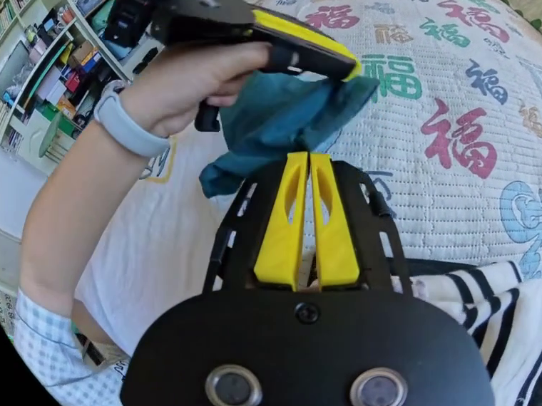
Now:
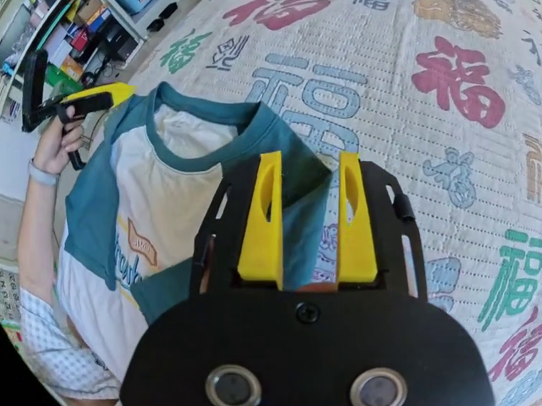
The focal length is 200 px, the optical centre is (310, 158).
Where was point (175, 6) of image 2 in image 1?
[155, 50]
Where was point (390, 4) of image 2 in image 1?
[297, 1]
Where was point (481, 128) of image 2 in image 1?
[340, 29]
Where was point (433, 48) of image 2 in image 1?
[316, 11]
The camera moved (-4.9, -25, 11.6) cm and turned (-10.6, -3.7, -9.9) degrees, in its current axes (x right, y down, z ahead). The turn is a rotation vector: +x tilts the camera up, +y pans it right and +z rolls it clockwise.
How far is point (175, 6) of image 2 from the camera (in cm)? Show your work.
In image 1: (155, 50)
Lens distortion: too large to triangulate
Depth ≈ 111.9 cm
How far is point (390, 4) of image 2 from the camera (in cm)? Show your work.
In image 1: (297, 1)
Lens distortion: too large to triangulate
Depth ≈ 22.7 cm
